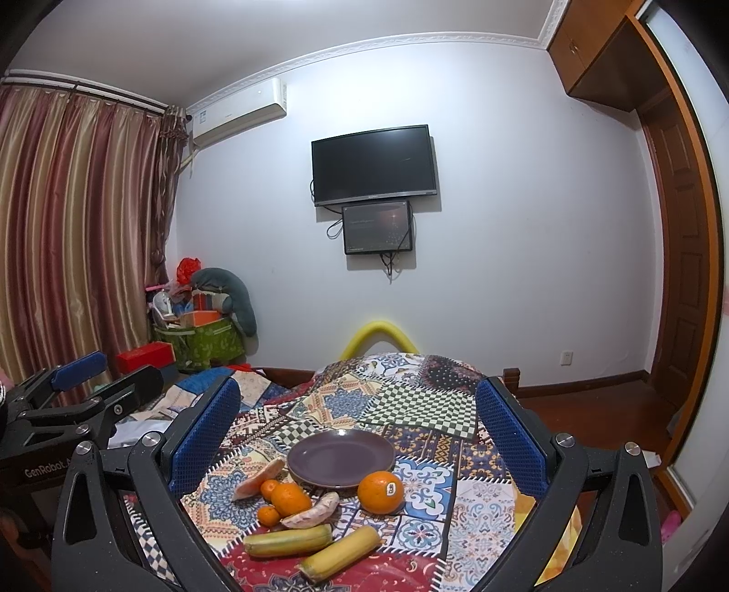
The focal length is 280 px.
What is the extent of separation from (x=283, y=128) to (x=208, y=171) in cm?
72.0

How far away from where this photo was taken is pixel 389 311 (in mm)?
1679

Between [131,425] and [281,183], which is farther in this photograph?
[281,183]

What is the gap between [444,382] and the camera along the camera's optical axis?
759 mm

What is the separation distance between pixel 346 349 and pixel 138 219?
71.90 inches

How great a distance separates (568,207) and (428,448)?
1637 mm

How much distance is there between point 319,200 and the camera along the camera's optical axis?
1607 millimetres

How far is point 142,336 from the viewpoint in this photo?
1.54m

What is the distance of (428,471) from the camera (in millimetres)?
403

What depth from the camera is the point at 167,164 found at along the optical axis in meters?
1.75

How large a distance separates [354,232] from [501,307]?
0.96 meters

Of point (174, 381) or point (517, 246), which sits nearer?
point (174, 381)

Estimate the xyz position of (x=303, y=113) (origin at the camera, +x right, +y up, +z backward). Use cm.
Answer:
(-36.2, 129.4, -159.8)

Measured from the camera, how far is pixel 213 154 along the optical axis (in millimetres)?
1826

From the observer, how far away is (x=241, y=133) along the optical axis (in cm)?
174.0

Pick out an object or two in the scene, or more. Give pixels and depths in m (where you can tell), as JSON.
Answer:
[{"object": "empty purple plate", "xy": [341, 458], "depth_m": 0.466}, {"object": "sticker", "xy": [392, 489], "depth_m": 0.320}, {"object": "wooden door", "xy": [679, 273]}]

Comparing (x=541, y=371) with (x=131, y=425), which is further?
(x=541, y=371)

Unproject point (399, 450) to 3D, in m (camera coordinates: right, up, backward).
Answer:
(0.082, -0.283, -0.483)
